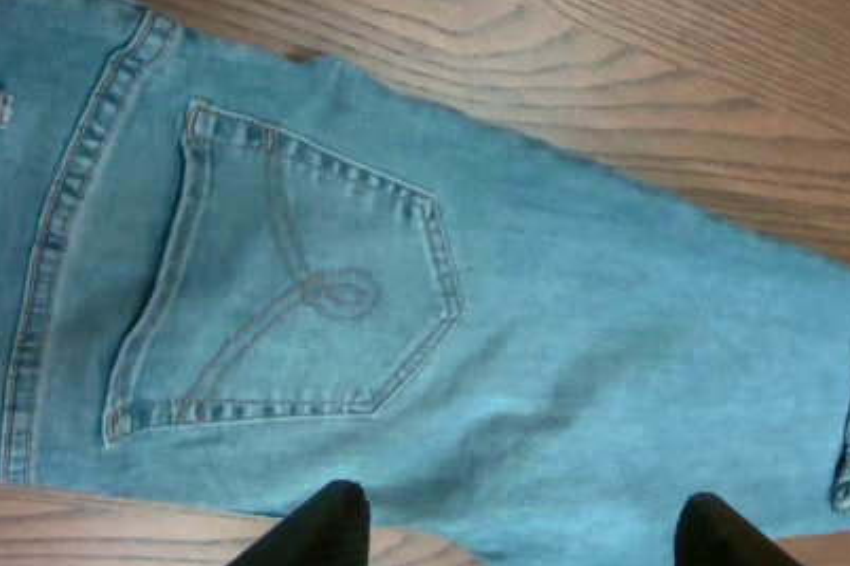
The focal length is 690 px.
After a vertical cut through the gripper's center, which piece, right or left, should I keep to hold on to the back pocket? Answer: left
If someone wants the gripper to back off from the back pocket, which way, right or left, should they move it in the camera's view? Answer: right
